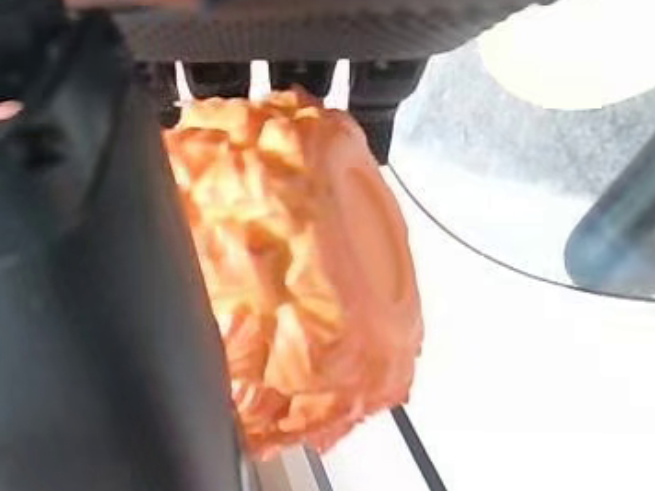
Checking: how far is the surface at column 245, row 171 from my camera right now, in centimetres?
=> Depth: 11.1 centimetres.
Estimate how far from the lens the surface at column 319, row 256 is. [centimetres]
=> 11.0 centimetres from the camera.
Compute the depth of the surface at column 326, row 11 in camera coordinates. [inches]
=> Maybe 2.5 inches.
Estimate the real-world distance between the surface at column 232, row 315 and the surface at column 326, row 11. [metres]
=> My estimate is 0.063 metres.
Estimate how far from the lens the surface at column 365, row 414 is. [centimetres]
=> Maybe 12.2 centimetres.
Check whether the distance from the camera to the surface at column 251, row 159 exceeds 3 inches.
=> Yes
